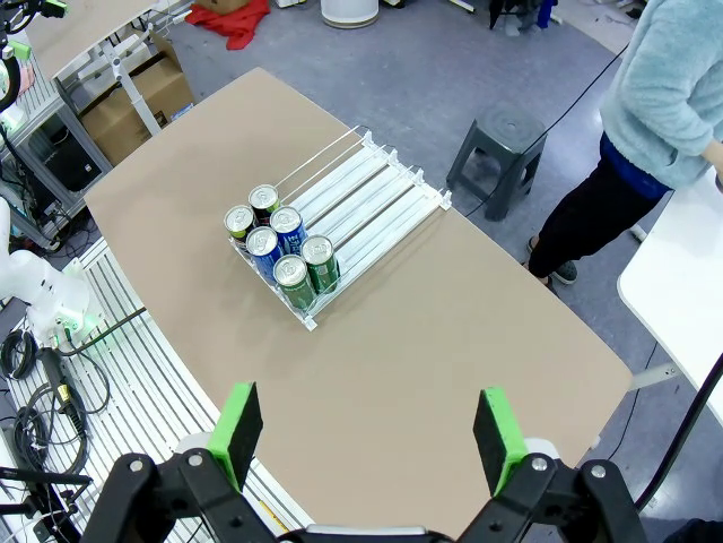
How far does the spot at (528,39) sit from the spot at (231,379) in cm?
295.9 cm
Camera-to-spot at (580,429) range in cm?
62.4 cm
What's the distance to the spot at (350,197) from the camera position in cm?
81.3 cm
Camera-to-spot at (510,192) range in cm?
164.2 cm
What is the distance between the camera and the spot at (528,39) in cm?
239.7 cm
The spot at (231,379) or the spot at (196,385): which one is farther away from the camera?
the spot at (196,385)
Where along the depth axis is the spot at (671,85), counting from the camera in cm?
54.4 cm
